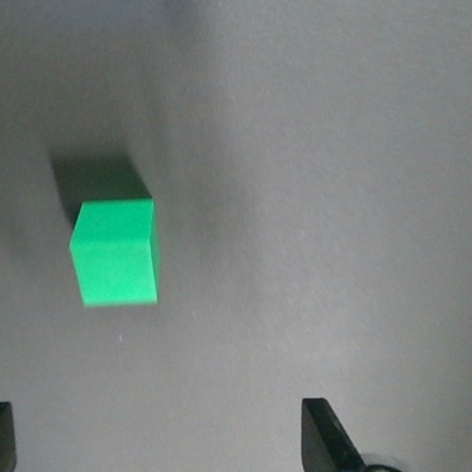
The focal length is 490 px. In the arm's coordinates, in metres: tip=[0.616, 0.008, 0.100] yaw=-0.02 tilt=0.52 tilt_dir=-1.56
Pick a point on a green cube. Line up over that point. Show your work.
Green cube: at (113, 253)
Spot straight below the gripper: (165, 253)
Offset right in the picture ≈ -0.020 m
Offset up in the picture ≈ 0.023 m
Picture right, in the arm's axes = (cos(yaw), sin(yaw)) = (cos(-0.02), sin(-0.02)) = (1.000, -0.020)
Picture up, in the arm's axes = (-sin(yaw), cos(yaw)) = (0.020, 1.000)
Move = offset right · picture right + offset up · picture up = -0.020 · (1.000, -0.020) + 0.023 · (0.020, 1.000) = (-0.020, 0.023) m
New position = tip + move = (0.616, 0.008) + (-0.020, 0.023) = (0.596, 0.031) m
Distance to move = √((-0.020)² + 0.023²) = 0.030 m
Lined up to begin with (within 0.02 m)? 0.030 ≥ 0.02, so no
